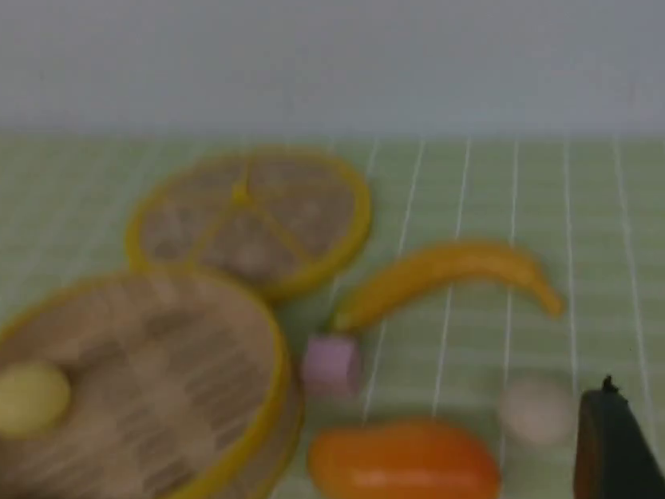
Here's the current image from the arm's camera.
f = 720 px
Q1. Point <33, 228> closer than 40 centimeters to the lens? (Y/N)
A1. N

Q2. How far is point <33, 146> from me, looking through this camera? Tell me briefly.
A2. Roughly 81.1 centimeters from the viewpoint.

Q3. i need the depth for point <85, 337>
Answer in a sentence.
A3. It's roughly 54.9 centimeters from the lens.

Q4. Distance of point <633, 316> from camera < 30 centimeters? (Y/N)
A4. N

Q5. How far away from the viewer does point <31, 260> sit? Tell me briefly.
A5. Approximately 67.1 centimeters.

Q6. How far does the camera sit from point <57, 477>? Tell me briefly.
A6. Approximately 47.4 centimeters.

